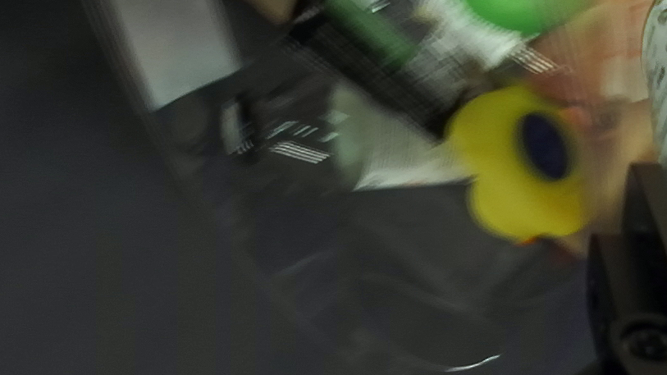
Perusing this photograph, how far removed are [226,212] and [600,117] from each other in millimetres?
238

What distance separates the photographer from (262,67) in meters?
0.513

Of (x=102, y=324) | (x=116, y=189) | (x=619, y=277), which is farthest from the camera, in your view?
(x=116, y=189)

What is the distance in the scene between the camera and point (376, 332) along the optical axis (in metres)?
0.527

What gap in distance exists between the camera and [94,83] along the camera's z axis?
71.0 centimetres

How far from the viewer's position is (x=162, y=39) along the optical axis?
48.9 centimetres

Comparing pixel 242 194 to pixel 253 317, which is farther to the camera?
pixel 253 317

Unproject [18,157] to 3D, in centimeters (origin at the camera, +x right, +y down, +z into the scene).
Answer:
(-22.0, -2.0, 66.7)

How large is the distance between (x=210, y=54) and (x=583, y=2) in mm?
234

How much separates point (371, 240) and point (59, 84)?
300 millimetres

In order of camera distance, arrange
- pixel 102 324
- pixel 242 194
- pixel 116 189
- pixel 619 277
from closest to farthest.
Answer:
pixel 619 277
pixel 242 194
pixel 102 324
pixel 116 189

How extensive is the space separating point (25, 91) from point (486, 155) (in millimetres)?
391

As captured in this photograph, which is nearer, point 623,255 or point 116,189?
point 623,255

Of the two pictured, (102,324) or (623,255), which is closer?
(623,255)

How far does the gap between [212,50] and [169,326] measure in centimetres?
20.9

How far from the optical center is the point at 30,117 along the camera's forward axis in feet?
2.252

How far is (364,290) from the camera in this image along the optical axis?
539 mm

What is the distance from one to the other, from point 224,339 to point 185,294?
0.043m

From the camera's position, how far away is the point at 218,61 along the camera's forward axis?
1.674 ft

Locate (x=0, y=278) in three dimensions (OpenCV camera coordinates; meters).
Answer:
(-0.217, 0.062, 0.620)

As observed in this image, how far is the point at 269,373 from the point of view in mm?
613

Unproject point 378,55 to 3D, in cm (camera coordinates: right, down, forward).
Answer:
(2.6, -7.1, 47.8)

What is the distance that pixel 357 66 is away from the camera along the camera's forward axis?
47.8 centimetres
